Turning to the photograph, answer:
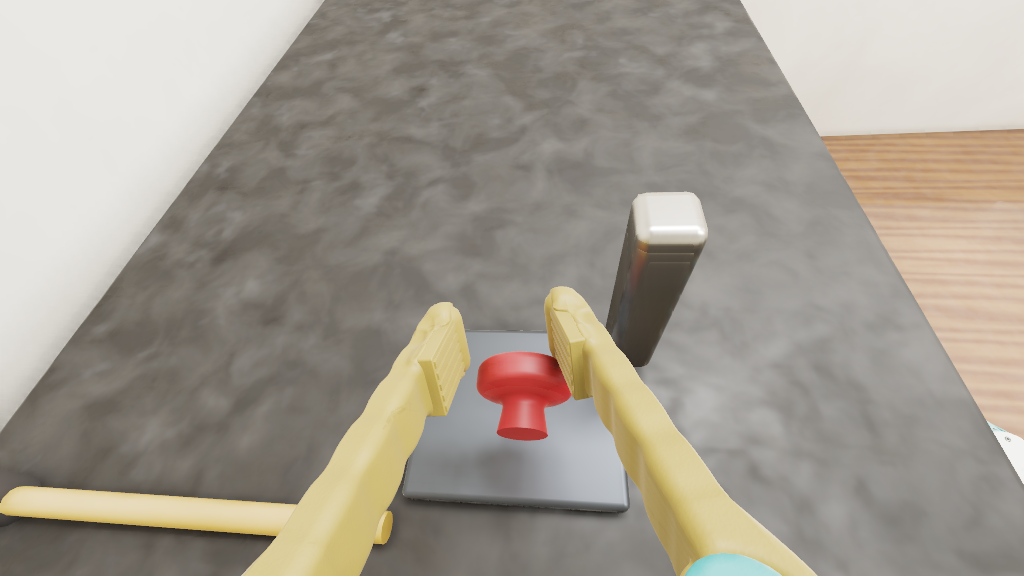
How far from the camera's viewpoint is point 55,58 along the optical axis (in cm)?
34.0

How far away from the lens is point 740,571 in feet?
0.202

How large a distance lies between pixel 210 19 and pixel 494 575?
0.666m

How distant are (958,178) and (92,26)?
2359 millimetres

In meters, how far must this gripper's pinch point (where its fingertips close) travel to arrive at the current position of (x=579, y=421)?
0.102

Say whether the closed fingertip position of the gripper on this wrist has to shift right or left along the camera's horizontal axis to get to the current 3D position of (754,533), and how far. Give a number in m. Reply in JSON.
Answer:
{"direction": "right", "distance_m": 0.045}

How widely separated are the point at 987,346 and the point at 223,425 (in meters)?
1.788

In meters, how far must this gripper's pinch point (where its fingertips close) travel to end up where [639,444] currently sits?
0.089

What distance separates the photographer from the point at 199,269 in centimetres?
36.0

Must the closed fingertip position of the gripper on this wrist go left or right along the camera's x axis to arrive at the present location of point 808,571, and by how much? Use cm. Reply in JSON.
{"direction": "right", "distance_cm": 4.9}

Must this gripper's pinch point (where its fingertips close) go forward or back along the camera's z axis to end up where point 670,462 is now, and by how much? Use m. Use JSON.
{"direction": "back", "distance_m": 0.090}

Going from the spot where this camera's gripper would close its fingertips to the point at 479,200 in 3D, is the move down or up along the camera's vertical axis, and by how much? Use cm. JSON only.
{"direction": "up", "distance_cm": 10.1}

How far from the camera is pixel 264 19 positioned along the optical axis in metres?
0.582

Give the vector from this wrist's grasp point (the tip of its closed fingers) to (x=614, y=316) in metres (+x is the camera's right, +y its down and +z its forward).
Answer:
(0.058, -0.003, 0.042)

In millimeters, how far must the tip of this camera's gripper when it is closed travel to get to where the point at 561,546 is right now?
134

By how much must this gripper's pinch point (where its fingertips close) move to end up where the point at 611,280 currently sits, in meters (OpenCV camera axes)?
(0.080, -0.024, 0.137)

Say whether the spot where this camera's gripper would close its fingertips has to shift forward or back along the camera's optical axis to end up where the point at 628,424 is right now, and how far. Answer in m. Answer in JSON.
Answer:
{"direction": "back", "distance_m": 0.076}

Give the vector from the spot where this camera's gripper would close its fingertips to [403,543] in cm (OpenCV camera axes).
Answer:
(-5.9, 12.6, 5.1)

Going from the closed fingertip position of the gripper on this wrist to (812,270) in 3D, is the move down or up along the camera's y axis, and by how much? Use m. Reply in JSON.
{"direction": "up", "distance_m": 0.032}

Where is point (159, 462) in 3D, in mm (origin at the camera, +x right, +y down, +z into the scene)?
(-234, 116, 265)
